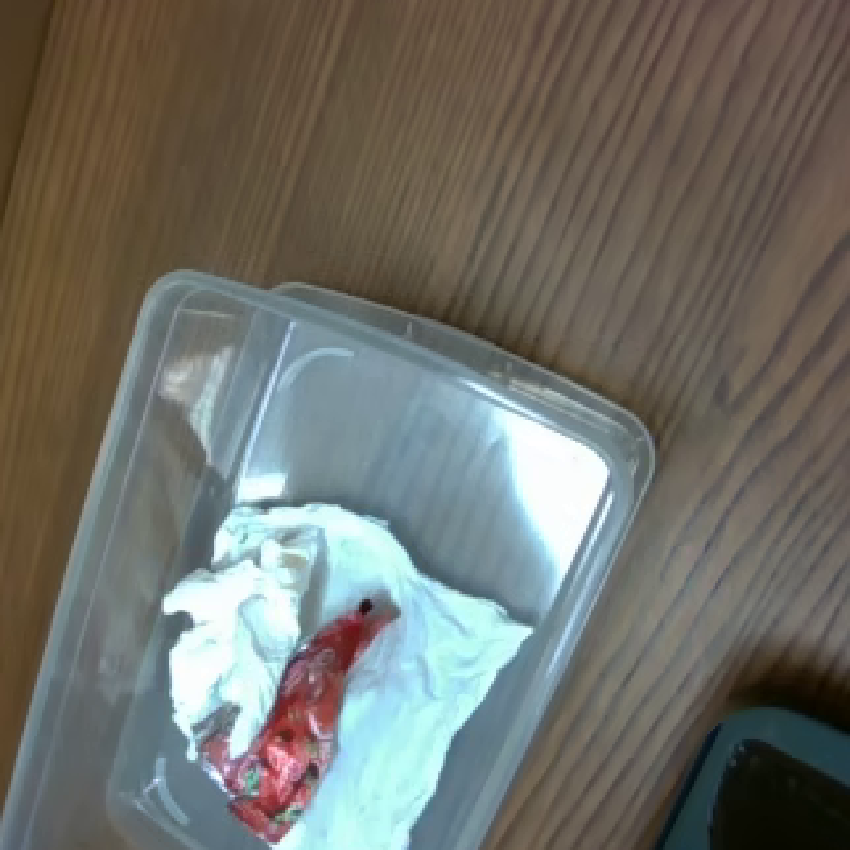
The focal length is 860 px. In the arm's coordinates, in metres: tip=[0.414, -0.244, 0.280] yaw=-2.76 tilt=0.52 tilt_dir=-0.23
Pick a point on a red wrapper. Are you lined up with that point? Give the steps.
Red wrapper: pixel (267, 777)
Where the gripper would land: (597, 468)
Offset right in the picture ≈ -0.140 m
Offset up in the picture ≈ -0.156 m
Picture right, in the arm's axes = (cos(yaw), sin(yaw)) = (cos(-2.76), sin(-2.76)) = (-0.928, -0.372)
Picture up, in the arm's axes = (-sin(yaw), cos(yaw)) = (0.372, -0.928)
Move = offset right × picture right + offset up × picture up = -0.140 × (-0.928, -0.372) + (-0.156) × (0.372, -0.928) = (0.072, 0.197) m
Target = tip + move = (0.414, -0.244) + (0.072, 0.197) = (0.486, -0.047) m
Length of the move = √(0.072² + 0.197²) = 0.210 m
Lined up (within 0.02 m)? 0.210 ≥ 0.02, so no
